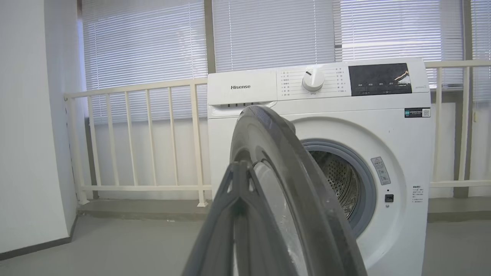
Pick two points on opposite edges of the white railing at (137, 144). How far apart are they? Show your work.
Actual size ≈ 75.2 cm
Edge pixels: (135, 85), (139, 190)
Size in pixels = √((139 − 135)² + (190 − 85)²) = 105 px
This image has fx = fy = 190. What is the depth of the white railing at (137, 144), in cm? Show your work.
Distance from the camera = focal length × actual size / size in pixels = 190 × 75.2 / 105 = 136.1 cm
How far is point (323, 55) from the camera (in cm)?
119.1
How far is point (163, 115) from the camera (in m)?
1.280
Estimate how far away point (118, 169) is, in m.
1.405
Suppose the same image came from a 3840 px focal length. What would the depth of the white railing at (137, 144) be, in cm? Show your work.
Distance from the camera = focal length × actual size / size in pixels = 3840 × 75.2 / 105 = 2750.2 cm
